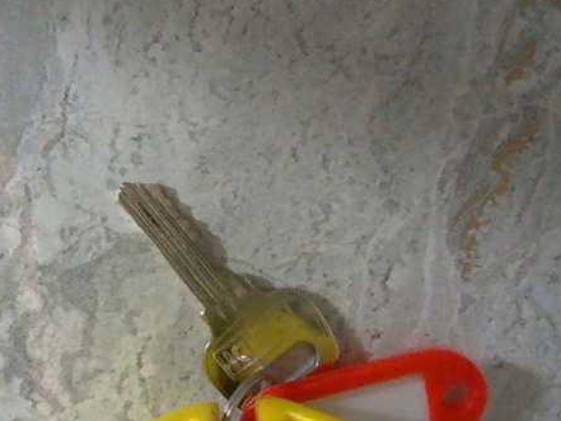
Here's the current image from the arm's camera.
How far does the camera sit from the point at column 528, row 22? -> Estimated at 101 mm.
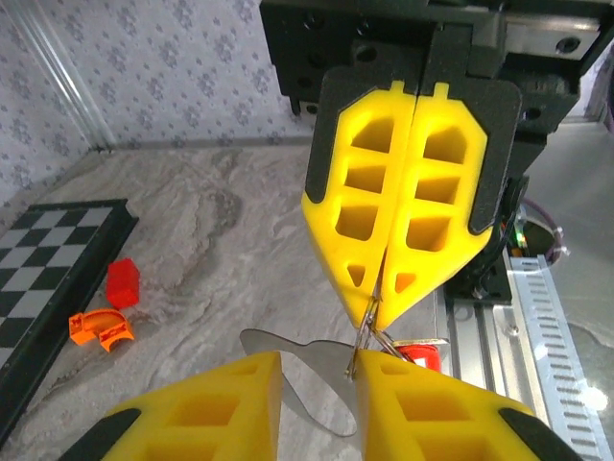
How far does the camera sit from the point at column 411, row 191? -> Estimated at 99 mm.
